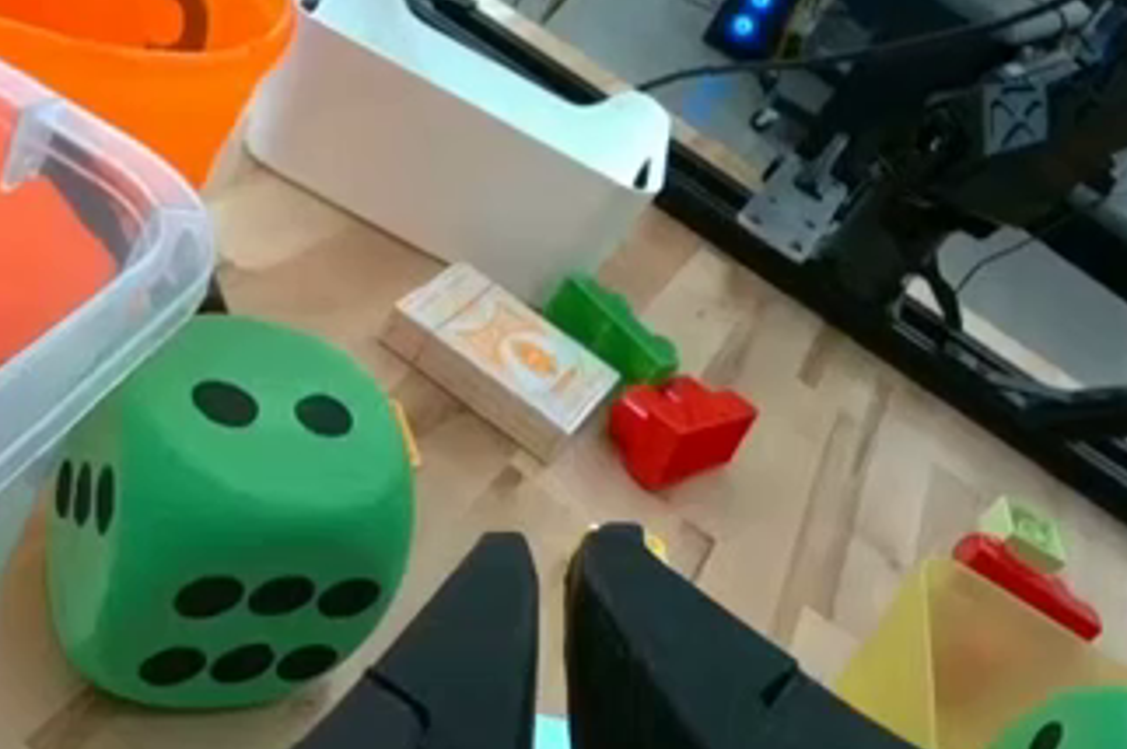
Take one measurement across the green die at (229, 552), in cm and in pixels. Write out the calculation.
Actual size ≈ 10.5 cm
Endpoints: (229, 316), (229, 705)
Size in the image = 705 − 316 = 389 px
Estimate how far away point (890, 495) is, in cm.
57.6
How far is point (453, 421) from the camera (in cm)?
46.3
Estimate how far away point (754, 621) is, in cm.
45.0
